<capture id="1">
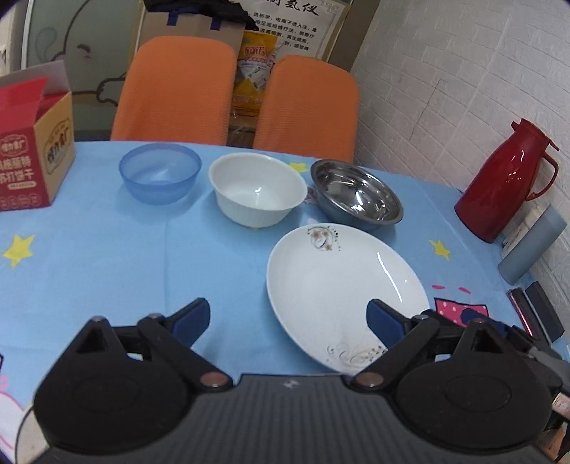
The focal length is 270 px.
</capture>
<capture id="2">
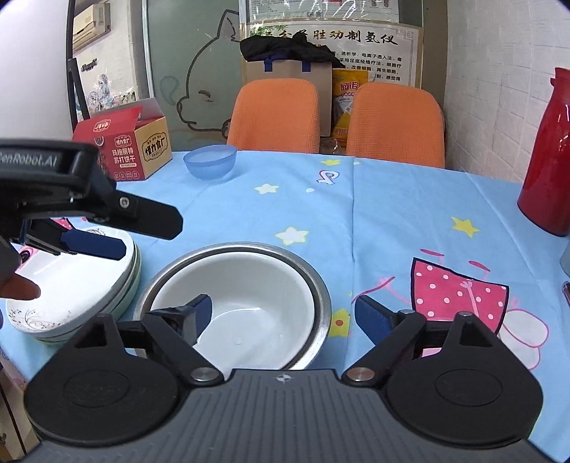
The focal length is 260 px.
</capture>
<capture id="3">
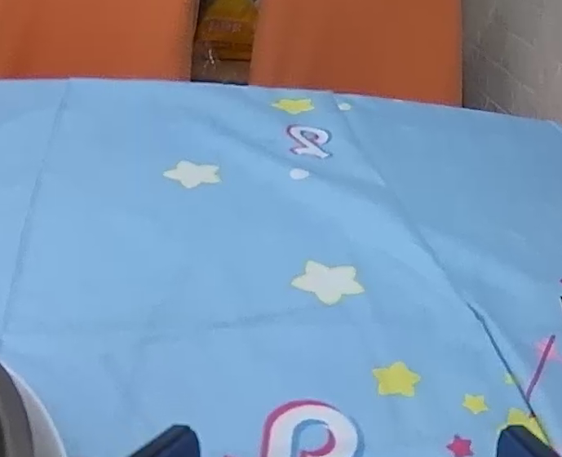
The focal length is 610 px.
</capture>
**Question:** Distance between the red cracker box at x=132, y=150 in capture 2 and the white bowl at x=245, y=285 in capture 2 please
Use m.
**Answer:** Approx. 0.409 m

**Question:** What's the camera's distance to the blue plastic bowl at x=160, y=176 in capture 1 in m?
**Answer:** Approx. 0.310 m

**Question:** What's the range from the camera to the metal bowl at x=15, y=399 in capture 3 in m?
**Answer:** Approx. 0.155 m

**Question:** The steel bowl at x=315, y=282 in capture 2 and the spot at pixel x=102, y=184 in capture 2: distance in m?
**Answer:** Approx. 0.153 m

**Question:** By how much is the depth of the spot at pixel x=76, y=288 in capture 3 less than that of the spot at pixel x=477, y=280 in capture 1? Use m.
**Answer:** 0.081 m

